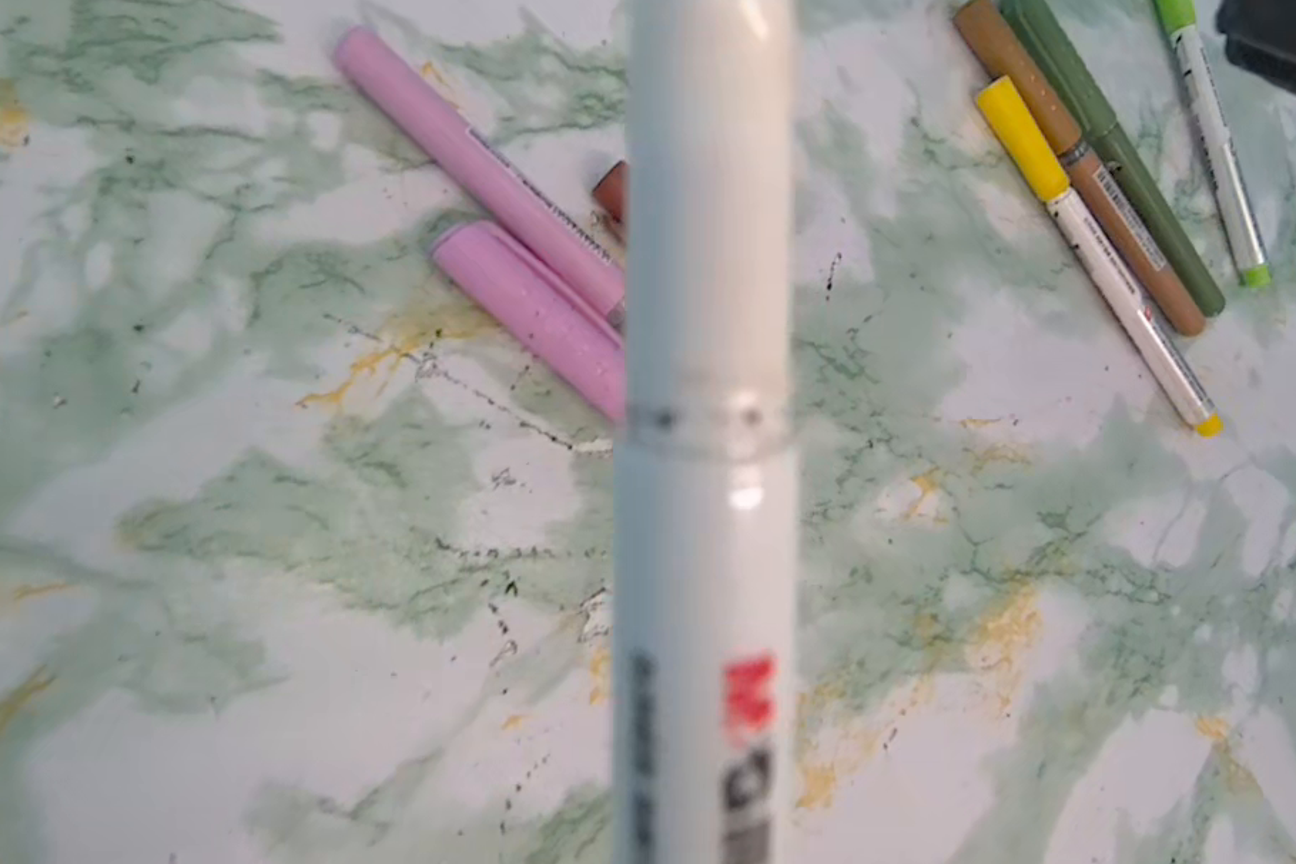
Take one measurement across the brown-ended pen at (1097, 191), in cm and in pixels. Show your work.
True size ≈ 13.9 cm
Opposite edges: (967, 4), (1197, 334)
Size in the image = √((1197 − 967)² + (334 − 4)²) = 402 px
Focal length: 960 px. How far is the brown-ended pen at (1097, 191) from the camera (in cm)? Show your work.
Distance = focal length × true size ÷ size in the image = 960 × 13.9 ÷ 402 = 33.2 cm
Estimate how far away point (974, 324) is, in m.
0.297
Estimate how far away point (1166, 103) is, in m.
0.375
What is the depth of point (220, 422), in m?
0.185
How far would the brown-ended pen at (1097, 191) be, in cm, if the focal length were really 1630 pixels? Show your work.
Distance = focal length × true size ÷ size in the image = 1630 × 13.9 ÷ 402 = 56.4 cm
